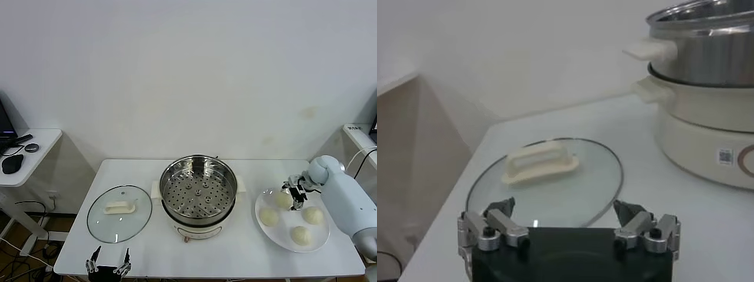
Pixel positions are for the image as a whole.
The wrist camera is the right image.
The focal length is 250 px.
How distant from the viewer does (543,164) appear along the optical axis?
0.441 metres

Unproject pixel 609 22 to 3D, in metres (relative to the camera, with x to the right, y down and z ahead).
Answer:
(0.111, -0.304, 0.648)

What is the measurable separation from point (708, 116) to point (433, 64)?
2.320 feet

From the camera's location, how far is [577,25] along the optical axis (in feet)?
2.148

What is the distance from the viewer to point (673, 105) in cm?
35.2

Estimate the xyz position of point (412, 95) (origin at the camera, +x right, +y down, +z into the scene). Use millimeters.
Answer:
(-470, -140, 754)

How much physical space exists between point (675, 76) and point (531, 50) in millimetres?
457

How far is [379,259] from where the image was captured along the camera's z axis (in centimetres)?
112.4

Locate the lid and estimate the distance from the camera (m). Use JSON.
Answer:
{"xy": [546, 180], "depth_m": 0.455}

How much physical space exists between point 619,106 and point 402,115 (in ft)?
2.226

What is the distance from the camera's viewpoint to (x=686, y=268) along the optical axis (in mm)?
277

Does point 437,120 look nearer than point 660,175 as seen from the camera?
No

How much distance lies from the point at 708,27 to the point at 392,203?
1.153 m

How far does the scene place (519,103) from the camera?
754mm

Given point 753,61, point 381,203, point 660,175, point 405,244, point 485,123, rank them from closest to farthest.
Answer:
point 753,61
point 660,175
point 485,123
point 381,203
point 405,244

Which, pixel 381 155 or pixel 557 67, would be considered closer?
pixel 557 67

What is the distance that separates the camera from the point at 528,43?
26.65 inches

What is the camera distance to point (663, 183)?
1.277ft
